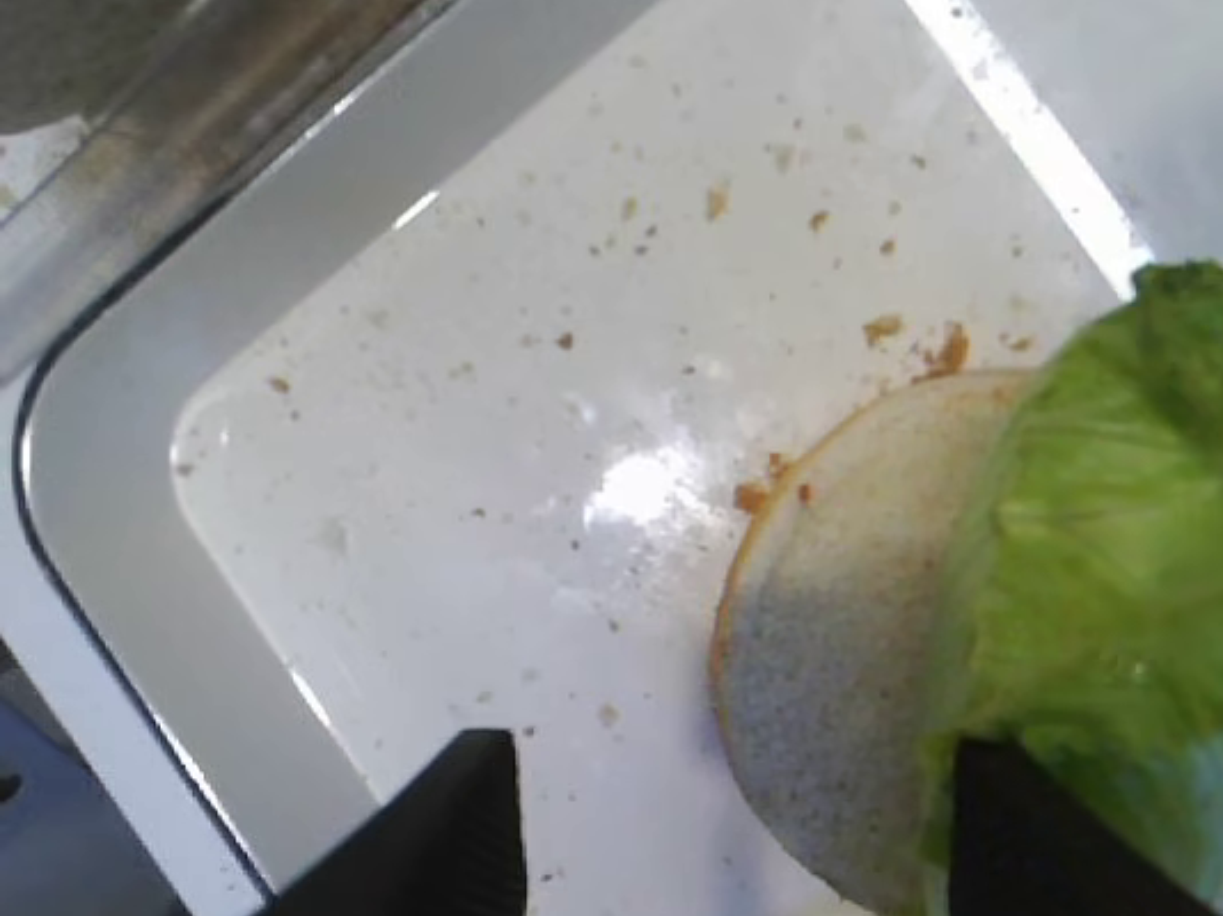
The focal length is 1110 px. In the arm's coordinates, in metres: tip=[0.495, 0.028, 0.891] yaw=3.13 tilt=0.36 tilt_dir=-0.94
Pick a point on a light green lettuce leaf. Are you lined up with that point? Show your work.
Light green lettuce leaf: at (1132, 546)
Spot straight below the gripper: (812, 689)
Gap right in the image ~ 0.041 m
Gap up in the image ~ 0.029 m
Image right, in the arm's axes = (cos(yaw), sin(yaw)) = (cos(3.13), sin(3.13)) = (-1.000, 0.012)
Image up, in the arm's axes = (-sin(yaw), cos(yaw)) = (-0.012, -1.000)
Move = gap right * image right + gap up * image up = 0.041 * (-1.000, 0.012) + 0.029 * (-0.012, -1.000) = (-0.041, -0.029) m
Goal = tip + move = (0.495, 0.028) + (-0.041, -0.029) = (0.454, -0.001) m
Length of the move = sqrt((-0.041)**2 + (-0.029)**2) = 0.050 m
Lined up (within 0.02 m)? 0.050 >= 0.02, so no
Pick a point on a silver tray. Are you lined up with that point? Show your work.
Silver tray: at (138, 591)
Spot straight below the gripper: (812, 689)
Gap right in the image ~ -0.119 m
Gap up in the image ~ 0.011 m
Image right, in the arm's axes = (cos(yaw), sin(yaw)) = (cos(3.13), sin(3.13)) = (-1.000, 0.012)
Image up, in the arm's axes = (-sin(yaw), cos(yaw)) = (-0.012, -1.000)
Move = gap right * image right + gap up * image up = -0.119 * (-1.000, 0.012) + 0.011 * (-0.012, -1.000) = (0.119, -0.012) m
Goal = tip + move = (0.495, 0.028) + (0.119, -0.012) = (0.614, 0.016) m
Length of the move = sqrt(0.119**2 + (-0.012)**2) = 0.120 m
Lined up (within 0.02 m)? 0.120 >= 0.02, so no
